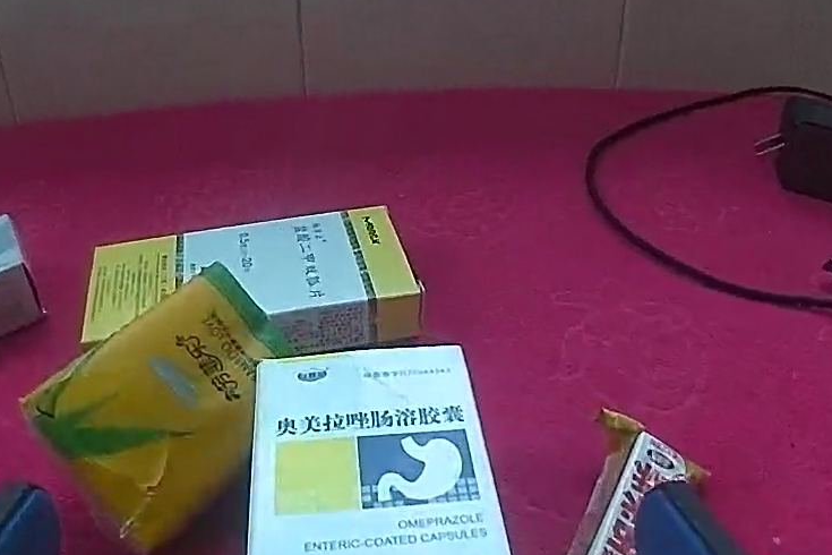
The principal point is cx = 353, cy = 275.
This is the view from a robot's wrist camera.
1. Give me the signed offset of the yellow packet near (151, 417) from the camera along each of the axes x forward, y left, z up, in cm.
[17.7, 5.1, -3.5]
